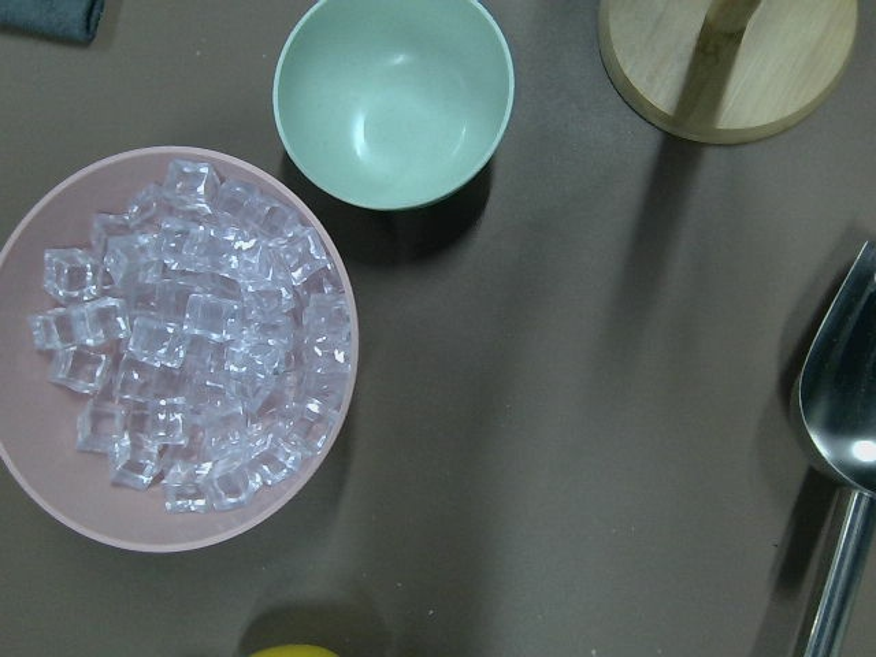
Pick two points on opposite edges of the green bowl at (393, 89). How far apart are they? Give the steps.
Actual size ≈ 13.3 cm
Edges: (274, 104), (511, 104)
Apparent size = 511 − 274 = 237 px
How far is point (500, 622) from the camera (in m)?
0.378
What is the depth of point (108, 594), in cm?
40.4
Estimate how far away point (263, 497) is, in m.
0.321
